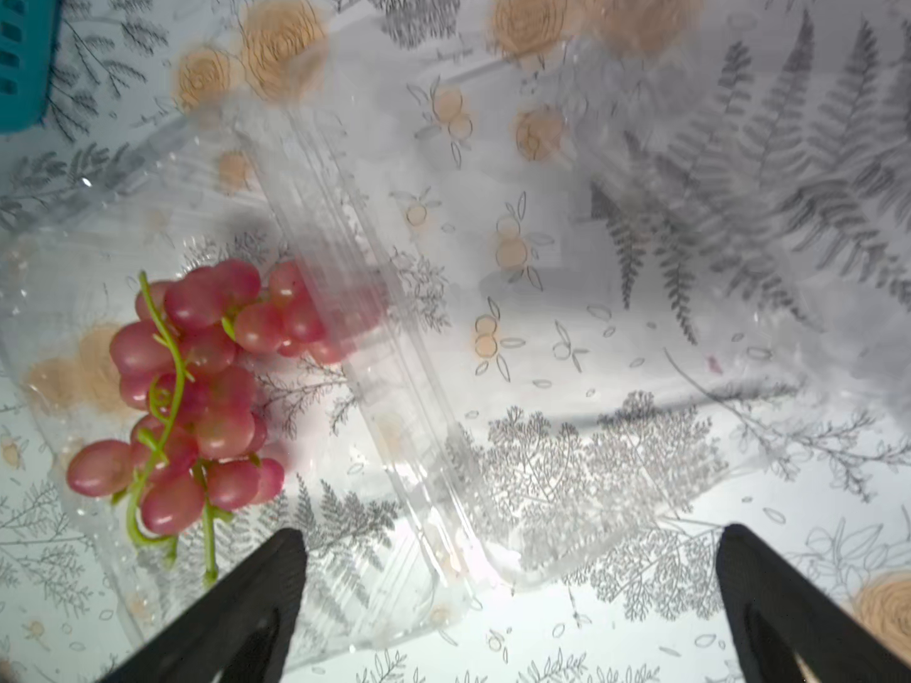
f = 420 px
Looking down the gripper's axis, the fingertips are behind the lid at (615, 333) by 0.083 metres.
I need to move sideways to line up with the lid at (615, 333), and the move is 0.042 metres to the right.
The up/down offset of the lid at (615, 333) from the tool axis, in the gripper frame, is 0.006 metres up.
